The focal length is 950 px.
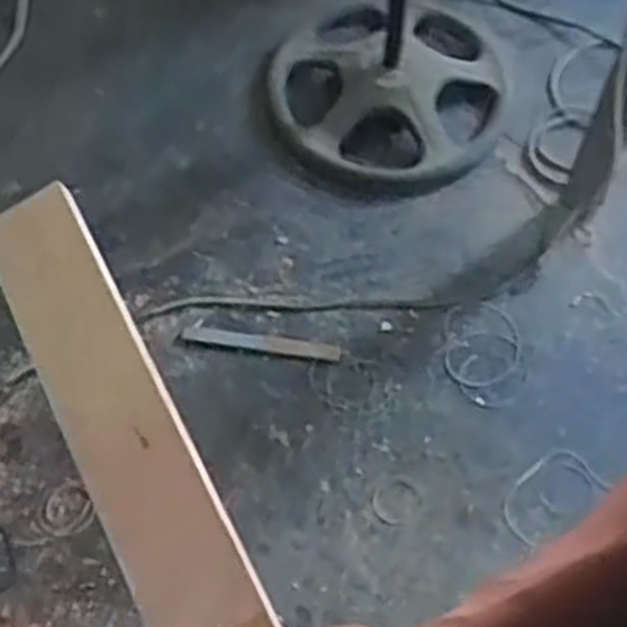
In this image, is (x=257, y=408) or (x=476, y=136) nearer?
(x=257, y=408)

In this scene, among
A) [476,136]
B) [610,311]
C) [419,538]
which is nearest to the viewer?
[419,538]

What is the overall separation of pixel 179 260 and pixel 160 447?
111.2 centimetres

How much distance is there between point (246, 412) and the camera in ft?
5.06

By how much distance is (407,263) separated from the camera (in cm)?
166.7

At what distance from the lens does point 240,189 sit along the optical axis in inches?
69.23

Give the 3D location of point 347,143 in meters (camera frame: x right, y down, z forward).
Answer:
(0.062, -0.302, 1.725)

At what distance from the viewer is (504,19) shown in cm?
193.9

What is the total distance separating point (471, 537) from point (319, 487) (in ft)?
0.82

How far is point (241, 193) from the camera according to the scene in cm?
175.9

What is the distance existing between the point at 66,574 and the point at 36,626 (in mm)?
84

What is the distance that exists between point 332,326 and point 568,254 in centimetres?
43.0

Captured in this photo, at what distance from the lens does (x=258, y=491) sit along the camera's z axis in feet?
4.83

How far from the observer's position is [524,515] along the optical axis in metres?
1.48

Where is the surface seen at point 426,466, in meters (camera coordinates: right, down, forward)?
(0.178, 0.242, 1.490)

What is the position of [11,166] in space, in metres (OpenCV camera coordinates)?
(-0.567, -0.274, 1.829)

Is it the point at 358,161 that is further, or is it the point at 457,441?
the point at 358,161

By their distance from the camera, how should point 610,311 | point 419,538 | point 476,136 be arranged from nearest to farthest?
1. point 419,538
2. point 610,311
3. point 476,136

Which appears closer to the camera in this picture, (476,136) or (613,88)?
(613,88)

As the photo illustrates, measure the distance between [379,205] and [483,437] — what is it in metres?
0.47

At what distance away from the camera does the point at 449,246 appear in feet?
5.50

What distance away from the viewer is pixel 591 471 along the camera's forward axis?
58.58 inches

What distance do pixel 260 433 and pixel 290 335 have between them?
189 millimetres
